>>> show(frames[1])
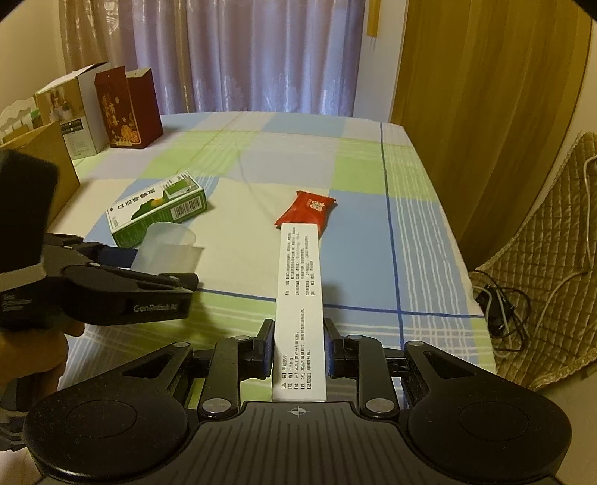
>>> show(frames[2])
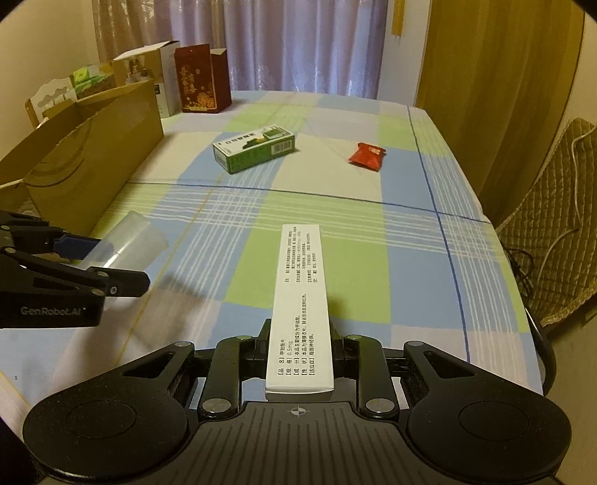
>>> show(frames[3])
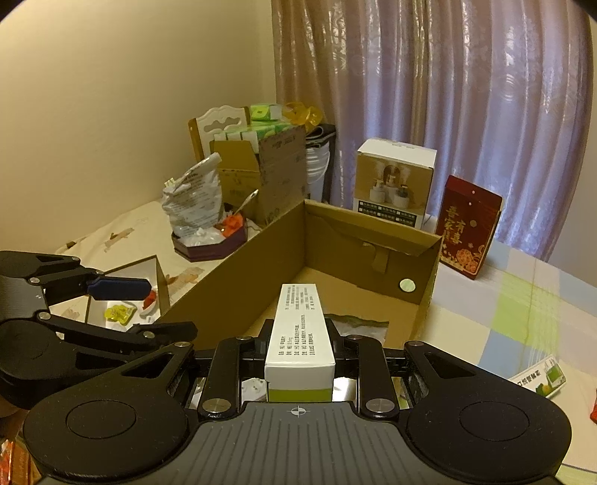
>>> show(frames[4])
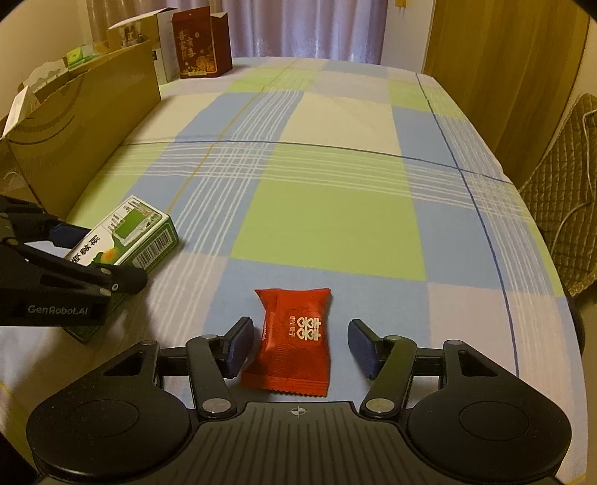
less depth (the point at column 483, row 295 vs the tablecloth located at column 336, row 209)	the point at column 483, row 295
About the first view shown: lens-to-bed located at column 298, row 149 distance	416 mm
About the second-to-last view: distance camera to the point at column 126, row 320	715 mm
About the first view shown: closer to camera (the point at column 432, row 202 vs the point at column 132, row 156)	the point at column 432, row 202
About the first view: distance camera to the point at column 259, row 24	975 mm
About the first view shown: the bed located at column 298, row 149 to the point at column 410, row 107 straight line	288 mm
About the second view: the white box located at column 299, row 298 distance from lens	112 mm
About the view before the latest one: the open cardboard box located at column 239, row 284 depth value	327 mm
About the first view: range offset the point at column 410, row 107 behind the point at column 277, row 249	219 mm
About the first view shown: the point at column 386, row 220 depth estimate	306 mm
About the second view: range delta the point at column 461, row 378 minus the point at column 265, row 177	-310 mm
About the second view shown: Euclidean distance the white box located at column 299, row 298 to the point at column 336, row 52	1536 mm
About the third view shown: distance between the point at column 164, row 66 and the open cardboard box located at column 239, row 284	1473 mm
